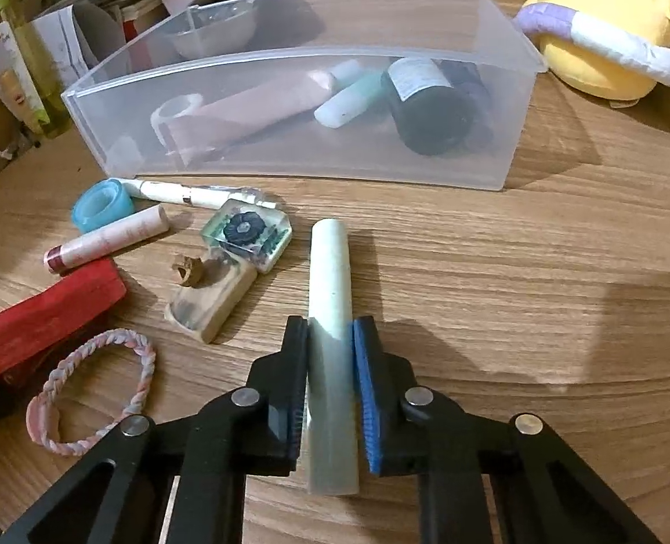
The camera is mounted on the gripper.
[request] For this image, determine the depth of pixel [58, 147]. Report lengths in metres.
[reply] 0.277m.
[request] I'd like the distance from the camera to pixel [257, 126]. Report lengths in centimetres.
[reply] 16.3cm.
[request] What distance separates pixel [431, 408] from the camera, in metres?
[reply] 0.078m.
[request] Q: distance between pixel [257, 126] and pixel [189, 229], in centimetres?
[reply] 6.4cm.
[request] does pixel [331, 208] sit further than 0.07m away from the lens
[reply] Yes.
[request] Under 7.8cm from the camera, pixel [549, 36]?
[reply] No.
